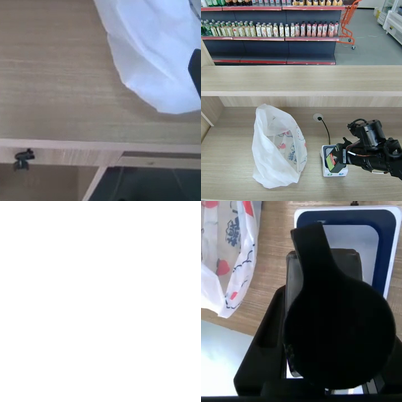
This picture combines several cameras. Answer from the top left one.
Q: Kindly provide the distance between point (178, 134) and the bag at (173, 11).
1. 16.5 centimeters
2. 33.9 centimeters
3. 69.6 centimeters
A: 1. 16.5 centimeters
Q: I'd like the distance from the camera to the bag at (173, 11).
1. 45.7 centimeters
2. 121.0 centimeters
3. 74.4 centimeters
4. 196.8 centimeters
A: 1. 45.7 centimeters
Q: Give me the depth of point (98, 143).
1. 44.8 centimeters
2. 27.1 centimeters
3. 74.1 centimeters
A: 1. 44.8 centimeters
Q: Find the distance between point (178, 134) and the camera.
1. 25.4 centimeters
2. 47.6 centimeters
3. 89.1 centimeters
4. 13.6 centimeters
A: 2. 47.6 centimeters
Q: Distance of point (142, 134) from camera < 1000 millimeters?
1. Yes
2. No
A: 1. Yes
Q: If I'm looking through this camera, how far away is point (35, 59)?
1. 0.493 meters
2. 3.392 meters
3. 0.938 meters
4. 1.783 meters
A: 1. 0.493 meters
